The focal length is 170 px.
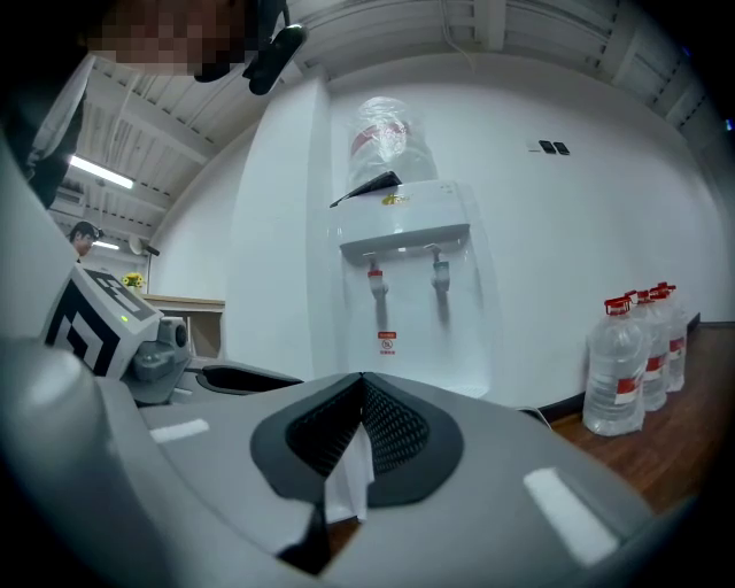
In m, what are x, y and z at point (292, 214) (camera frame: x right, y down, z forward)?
(-0.296, -0.301, 0.625)

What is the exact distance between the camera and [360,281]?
332 mm

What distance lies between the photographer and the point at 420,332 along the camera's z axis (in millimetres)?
295

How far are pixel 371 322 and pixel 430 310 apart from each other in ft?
0.357

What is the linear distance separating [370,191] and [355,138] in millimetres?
284

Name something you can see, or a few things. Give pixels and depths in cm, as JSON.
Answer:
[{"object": "bottle", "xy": [385, 138], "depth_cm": 35.8}]

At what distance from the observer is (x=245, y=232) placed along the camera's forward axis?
716 millimetres

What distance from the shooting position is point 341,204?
1.082 feet

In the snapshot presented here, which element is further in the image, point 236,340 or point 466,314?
point 236,340

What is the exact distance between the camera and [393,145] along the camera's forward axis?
353 millimetres

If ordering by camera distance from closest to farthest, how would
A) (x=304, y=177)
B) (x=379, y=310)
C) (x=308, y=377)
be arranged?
(x=379, y=310)
(x=308, y=377)
(x=304, y=177)

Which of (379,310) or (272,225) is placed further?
(272,225)

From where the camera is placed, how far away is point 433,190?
281mm

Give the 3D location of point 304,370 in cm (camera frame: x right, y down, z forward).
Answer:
(-20.5, 26.7, 52.5)

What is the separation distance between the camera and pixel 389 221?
0.974 feet

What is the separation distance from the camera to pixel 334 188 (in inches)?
31.18

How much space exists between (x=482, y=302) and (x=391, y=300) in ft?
0.521

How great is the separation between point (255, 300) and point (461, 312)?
27.99 inches
